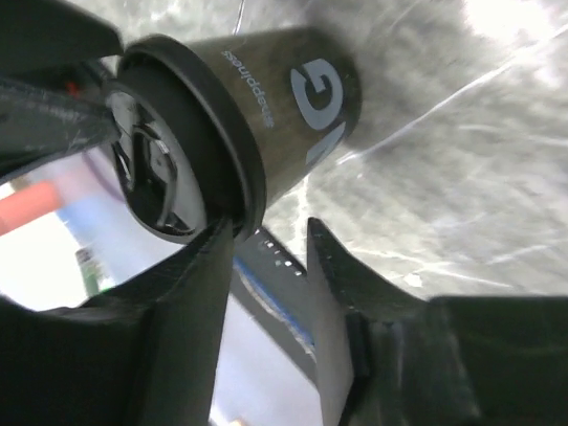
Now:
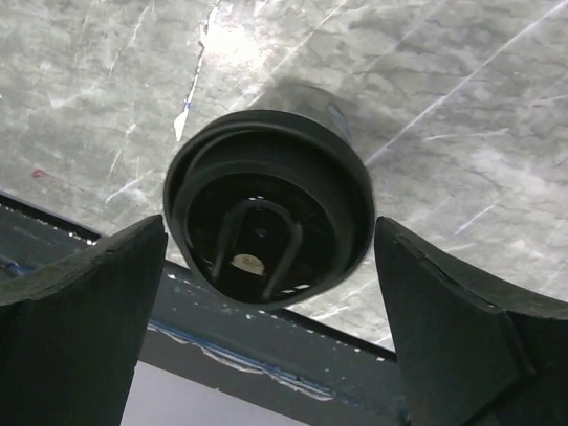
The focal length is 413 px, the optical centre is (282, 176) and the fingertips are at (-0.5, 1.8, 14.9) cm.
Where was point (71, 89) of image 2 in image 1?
[162, 5]
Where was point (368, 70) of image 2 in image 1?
[399, 20]
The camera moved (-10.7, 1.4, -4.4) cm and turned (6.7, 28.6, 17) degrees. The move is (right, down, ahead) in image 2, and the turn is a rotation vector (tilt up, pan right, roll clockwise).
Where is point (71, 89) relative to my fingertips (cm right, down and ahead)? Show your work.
Match in image 1: (162, 5)
Lens distortion: small
Without the rotation = (162, 5) rotated by (-6.7, -28.6, -17) degrees = (-174, 99)
Shift in x = -174 - 71 = -245 px
Pixels from centre = -174 - 282 = -456 px
Depth = (focal length * move right - pixels from centre * move ahead) / shift = (413 * (-10.7) - (-456) * (-4.4)) / (-245) = (-4419.1 - 2006.4) / (-245) = -6425.5 / (-245) = 26.2 cm
Right of the camera = (x - centre x) * depth / focal length = (71 - 282) * 26.2 / 413 = -13.4 cm
Down from the camera = (y - centre y) * depth / focal length = (89 - 176) * 26.2 / 413 = -5.5 cm
Offset = (right, down, depth) - fingertips = (-13.4, -5.5, 26.2) - (-0.5, 1.8, 14.9) = (-12.9, -7.3, 11.3) cm
Between the fingers? no
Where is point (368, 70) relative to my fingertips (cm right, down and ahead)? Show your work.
Match in image 1: (399, 20)
Lens distortion: small
Without the rotation = (399, 20) rotated by (-6.7, -28.6, -17) degrees = (148, 76)
Shift in x = 148 - 368 = -220 px
Pixels from centre = 148 - 282 = -134 px
Depth = (focal length * move right - pixels from centre * move ahead) / shift = (413 * (-10.7) - (-134) * (-4.4)) / (-220) = (-4419.1 - 589.6) / (-220) = -5008.7 / (-220) = 22.8 cm
Right of the camera = (x - centre x) * depth / focal length = (368 - 282) * 22.8 / 413 = 4.7 cm
Down from the camera = (y - centre y) * depth / focal length = (70 - 176) * 22.8 / 413 = -5.9 cm
Offset = (right, down, depth) - fingertips = (4.7, -5.9, 22.8) - (-0.5, 1.8, 14.9) = (5.2, -7.7, 7.9) cm
Between the fingers? no
